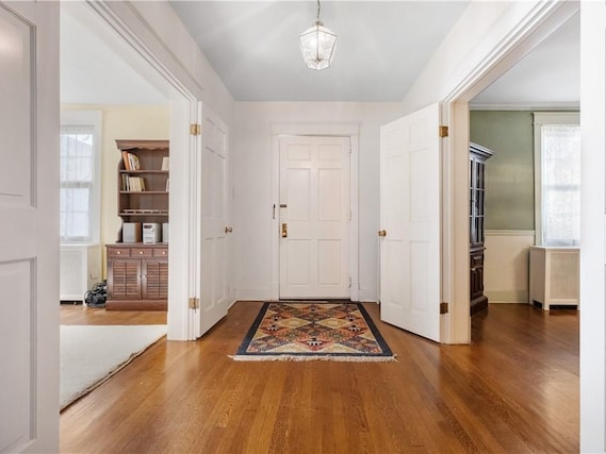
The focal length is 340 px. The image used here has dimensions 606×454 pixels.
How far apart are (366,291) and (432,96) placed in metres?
2.45

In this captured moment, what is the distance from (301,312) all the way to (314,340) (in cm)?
99

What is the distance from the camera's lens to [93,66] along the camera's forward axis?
3.53 meters

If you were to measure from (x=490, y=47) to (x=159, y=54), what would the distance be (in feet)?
6.89

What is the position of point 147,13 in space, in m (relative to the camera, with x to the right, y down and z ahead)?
(-0.93, -1.28, 2.07)

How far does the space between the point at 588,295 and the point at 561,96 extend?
3.88 metres

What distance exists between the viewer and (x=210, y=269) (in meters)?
3.22

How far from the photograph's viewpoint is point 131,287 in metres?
4.09

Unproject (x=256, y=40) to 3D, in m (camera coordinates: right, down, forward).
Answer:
(-0.39, -1.57, 2.88)

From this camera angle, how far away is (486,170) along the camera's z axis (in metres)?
4.35

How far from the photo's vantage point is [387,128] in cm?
344

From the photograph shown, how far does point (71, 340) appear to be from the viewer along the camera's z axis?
2921mm

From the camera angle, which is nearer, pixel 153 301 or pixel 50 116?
pixel 50 116

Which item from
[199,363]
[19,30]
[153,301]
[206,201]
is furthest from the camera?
[153,301]

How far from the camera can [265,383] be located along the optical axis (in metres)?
2.08

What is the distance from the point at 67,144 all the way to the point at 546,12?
5.35 metres

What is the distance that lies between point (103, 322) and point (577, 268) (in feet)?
17.4

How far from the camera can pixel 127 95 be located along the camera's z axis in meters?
4.31

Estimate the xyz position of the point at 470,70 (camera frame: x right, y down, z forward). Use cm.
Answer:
(117, -109, 233)

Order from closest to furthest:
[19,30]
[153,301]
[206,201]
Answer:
[19,30], [206,201], [153,301]

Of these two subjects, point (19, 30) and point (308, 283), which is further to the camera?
point (308, 283)

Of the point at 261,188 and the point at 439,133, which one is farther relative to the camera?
the point at 261,188

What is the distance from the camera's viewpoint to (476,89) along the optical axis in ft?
8.41
